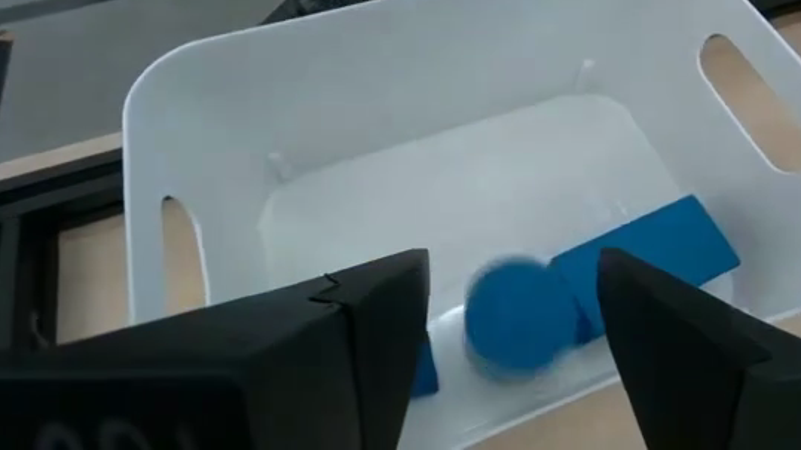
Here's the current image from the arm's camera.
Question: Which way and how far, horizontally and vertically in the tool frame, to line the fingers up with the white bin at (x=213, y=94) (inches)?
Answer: left by 3.8 in / up by 1.2 in

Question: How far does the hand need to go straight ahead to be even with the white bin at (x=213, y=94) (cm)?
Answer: 6.3 cm

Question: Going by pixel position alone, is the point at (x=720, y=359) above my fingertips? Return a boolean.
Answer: false

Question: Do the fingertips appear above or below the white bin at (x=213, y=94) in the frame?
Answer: below

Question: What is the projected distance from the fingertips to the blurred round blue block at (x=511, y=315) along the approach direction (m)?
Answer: 0.014 m

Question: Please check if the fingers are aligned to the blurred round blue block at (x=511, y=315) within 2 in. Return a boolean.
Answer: true

